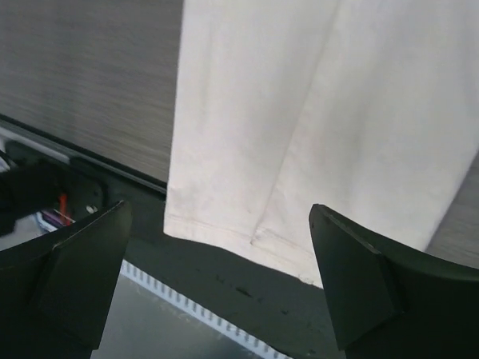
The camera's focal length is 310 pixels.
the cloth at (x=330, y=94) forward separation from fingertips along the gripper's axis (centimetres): 11.4
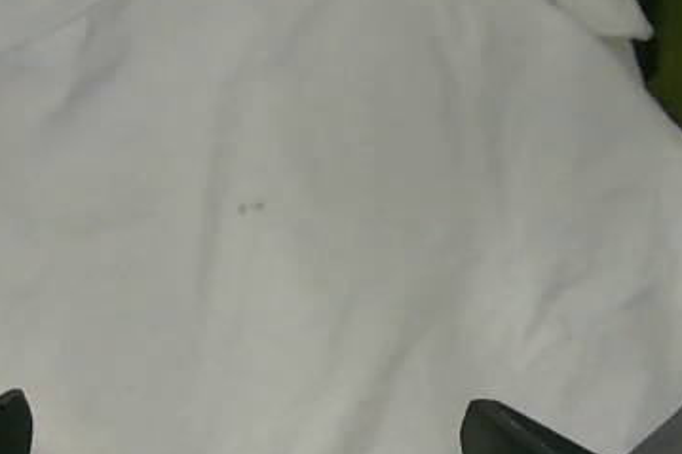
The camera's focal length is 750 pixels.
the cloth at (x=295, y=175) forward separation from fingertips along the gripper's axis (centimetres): 25.4
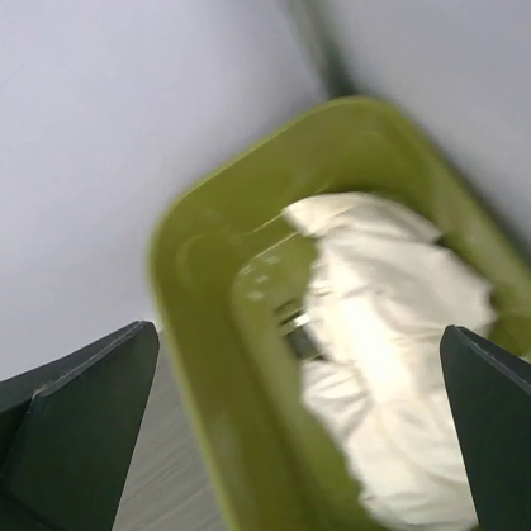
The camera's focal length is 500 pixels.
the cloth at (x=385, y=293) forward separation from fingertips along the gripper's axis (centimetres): 20.4
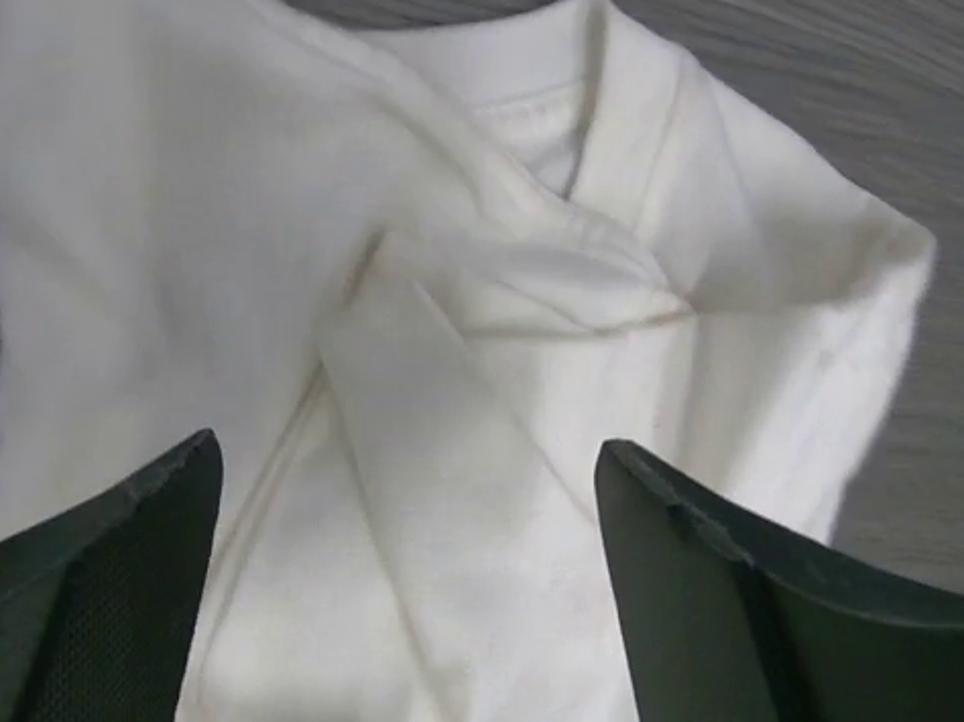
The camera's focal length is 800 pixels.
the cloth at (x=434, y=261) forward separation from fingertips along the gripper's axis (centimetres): 5.9
